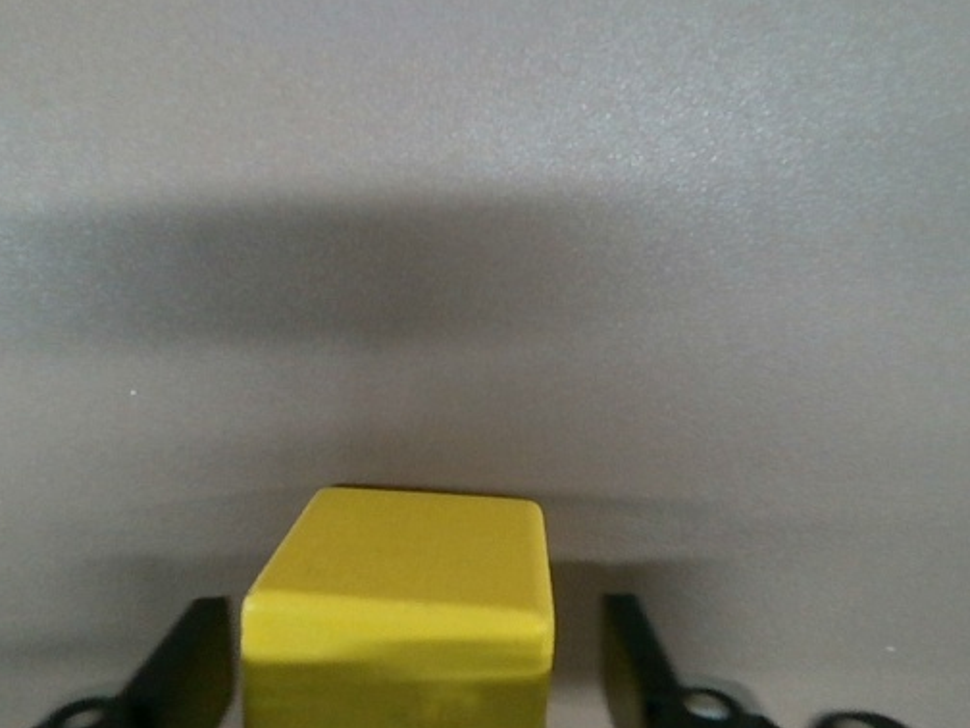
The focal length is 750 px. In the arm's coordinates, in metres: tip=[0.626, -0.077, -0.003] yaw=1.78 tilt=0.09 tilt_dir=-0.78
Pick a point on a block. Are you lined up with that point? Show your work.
Block: at (403, 659)
Going straight down, the gripper lands at: (417, 624)
Gap right in the image ≈ 0.003 m
Gap up in the image ≈ 0.014 m (measured parallel to the ground, though from here the point appears below the landing spot)
Image right, in the arm's axes = (cos(yaw), sin(yaw)) = (cos(1.78), sin(1.78)) = (-0.208, 0.978)
Image up, in the arm's axes = (-sin(yaw), cos(yaw)) = (-0.978, -0.208)
Move = gap right × image right + gap up × image up = 0.003 × (-0.208, 0.978) + 0.014 × (-0.978, -0.208) = (-0.014, 0.000) m
Goal = tip + move = (0.626, -0.077) + (-0.014, 0.000) = (0.612, -0.077) m
Length of the move = √((-0.014)² + 0.000²) = 0.014 m
Lined up (within 0.02 m)? 0.014 < 0.02, so yes
